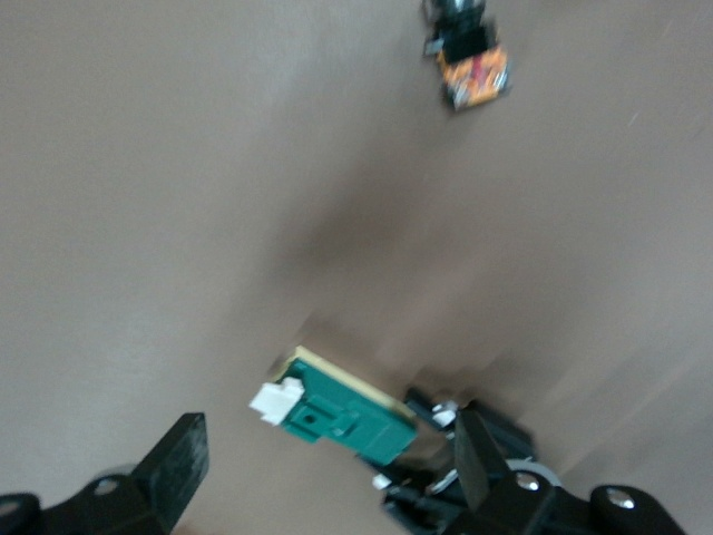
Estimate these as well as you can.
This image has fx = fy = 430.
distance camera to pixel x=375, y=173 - 30 centimetres
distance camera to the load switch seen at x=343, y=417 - 33 centimetres
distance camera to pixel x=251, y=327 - 34 centimetres
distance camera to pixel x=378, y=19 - 26 centimetres
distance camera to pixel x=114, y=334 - 34 centimetres
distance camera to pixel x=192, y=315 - 34 centimetres
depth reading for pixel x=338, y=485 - 41 centimetres
